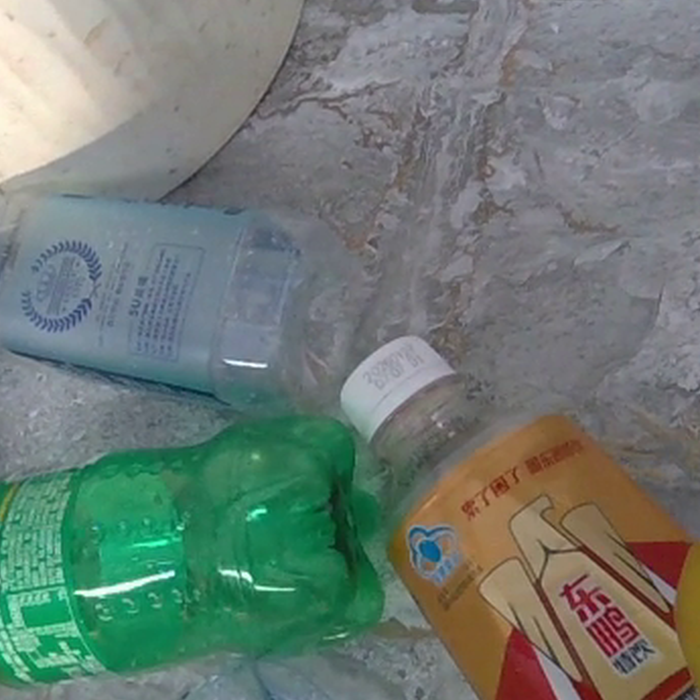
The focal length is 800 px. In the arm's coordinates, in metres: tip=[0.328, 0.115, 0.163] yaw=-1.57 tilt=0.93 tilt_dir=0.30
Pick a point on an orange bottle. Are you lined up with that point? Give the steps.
Orange bottle: at (548, 595)
Where the gripper would land if it went straight down: (449, 614)
Offset right in the picture ≈ 0.022 m
Offset up in the picture ≈ 0.002 m
Picture right, in the arm's axes = (cos(yaw), sin(yaw)) = (cos(-1.57), sin(-1.57)) = (0.001, -1.000)
Picture up, in the arm's axes = (-sin(yaw), cos(yaw)) = (1.000, 0.001)
Move = offset right × picture right + offset up × picture up = 0.022 × (0.001, -1.000) + 0.002 × (1.000, 0.001) = (0.002, -0.022) m
New position = tip + move = (0.328, 0.115) + (0.002, -0.022) = (0.330, 0.093) m
Distance to move = √(0.002² + (-0.022)²) = 0.022 m
Lined up (within 0.02 m)? 0.022 ≥ 0.02, so no
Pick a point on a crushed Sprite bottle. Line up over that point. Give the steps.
Crushed Sprite bottle: at (163, 571)
Where the gripper would land if it went straight down: (449, 614)
Offset right in the picture ≈ -0.068 m
Offset up in the picture ≈ 0.011 m
Picture right, in the arm's axes = (cos(yaw), sin(yaw)) = (cos(-1.57), sin(-1.57)) = (0.001, -1.000)
Picture up, in the arm's axes = (-sin(yaw), cos(yaw)) = (1.000, 0.001)
Move = offset right × picture right + offset up × picture up = -0.068 × (0.001, -1.000) + 0.011 × (1.000, 0.001) = (0.011, 0.068) m
New position = tip + move = (0.328, 0.115) + (0.011, 0.068) = (0.339, 0.183) m
Distance to move = √(0.011² + 0.068²) = 0.069 m
Lined up already (within 0.02 m)? 0.069 ≥ 0.02, so no
